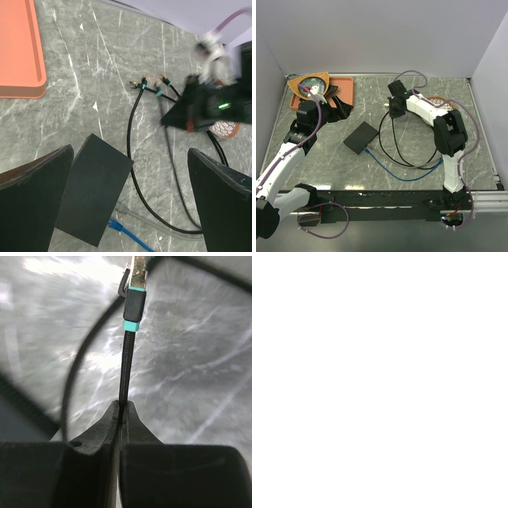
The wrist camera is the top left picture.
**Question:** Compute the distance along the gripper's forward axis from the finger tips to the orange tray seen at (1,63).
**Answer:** 211 millimetres more.

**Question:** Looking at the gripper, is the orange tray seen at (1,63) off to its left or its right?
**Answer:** Left, no doubt.

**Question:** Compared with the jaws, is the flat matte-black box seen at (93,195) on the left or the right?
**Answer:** I'd say left.

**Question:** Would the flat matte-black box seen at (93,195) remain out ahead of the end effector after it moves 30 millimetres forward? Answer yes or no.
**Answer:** Yes

